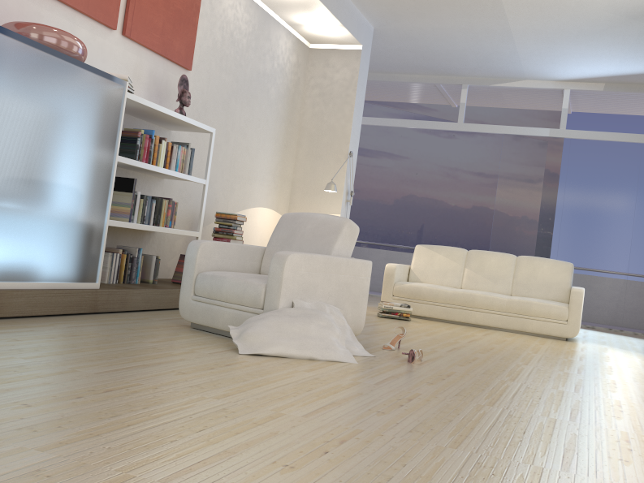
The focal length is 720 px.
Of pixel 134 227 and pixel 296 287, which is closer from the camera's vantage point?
pixel 296 287

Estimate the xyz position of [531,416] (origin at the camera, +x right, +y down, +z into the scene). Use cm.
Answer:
(91, 76, 312)

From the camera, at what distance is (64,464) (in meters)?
1.79

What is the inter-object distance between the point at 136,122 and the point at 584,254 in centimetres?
695

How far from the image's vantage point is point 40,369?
2864 mm

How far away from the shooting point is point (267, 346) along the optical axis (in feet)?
12.8

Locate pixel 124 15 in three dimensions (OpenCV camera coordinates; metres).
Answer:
(-1.58, -1.81, 5.80)

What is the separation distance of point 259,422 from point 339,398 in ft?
2.08

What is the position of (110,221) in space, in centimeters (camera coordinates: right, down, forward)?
(-151, -15, 522)

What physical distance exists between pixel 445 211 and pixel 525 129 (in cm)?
594

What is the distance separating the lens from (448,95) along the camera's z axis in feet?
39.4

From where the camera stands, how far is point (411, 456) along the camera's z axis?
87.8 inches

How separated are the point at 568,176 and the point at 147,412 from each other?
30.3ft

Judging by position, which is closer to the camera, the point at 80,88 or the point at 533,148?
the point at 80,88

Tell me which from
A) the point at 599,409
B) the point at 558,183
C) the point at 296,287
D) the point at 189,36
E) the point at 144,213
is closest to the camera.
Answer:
the point at 599,409

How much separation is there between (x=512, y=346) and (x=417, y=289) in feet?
6.38

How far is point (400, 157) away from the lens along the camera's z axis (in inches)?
636

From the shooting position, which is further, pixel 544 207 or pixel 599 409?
pixel 544 207

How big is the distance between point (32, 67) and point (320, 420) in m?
2.74

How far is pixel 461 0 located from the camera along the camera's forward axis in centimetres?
793

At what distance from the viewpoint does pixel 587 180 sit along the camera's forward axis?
409 inches

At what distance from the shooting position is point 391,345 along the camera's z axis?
4.85 metres

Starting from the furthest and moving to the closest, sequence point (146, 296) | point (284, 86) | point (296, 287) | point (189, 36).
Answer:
point (284, 86) → point (189, 36) → point (146, 296) → point (296, 287)
